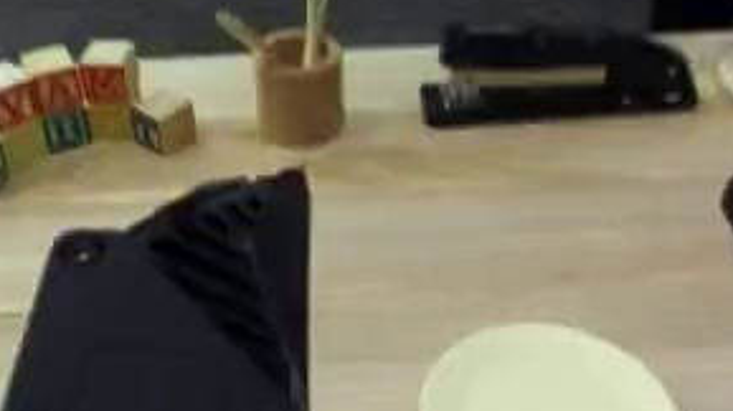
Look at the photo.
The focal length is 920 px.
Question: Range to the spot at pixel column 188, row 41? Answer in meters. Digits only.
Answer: 2.54

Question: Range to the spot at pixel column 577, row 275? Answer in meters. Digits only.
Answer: 0.51

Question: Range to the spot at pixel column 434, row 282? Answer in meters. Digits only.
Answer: 0.51

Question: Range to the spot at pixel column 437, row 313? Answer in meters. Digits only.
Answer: 0.49

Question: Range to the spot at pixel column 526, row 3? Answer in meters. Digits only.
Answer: 2.68

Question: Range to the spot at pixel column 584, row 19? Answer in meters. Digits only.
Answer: 2.58

